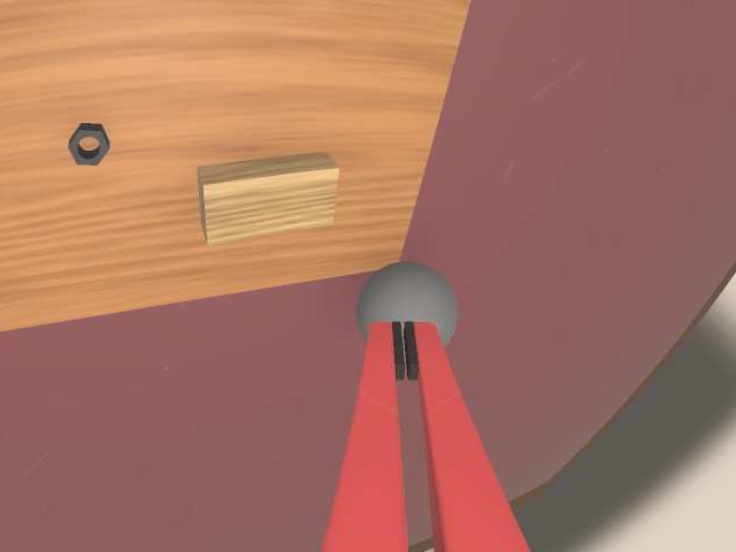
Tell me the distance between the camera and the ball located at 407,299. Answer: About 273 mm.
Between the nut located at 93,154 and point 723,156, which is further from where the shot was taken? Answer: Point 723,156.
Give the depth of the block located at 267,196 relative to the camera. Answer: About 219 mm.
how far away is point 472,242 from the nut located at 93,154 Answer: About 256 mm.
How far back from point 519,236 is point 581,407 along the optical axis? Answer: About 459 mm.
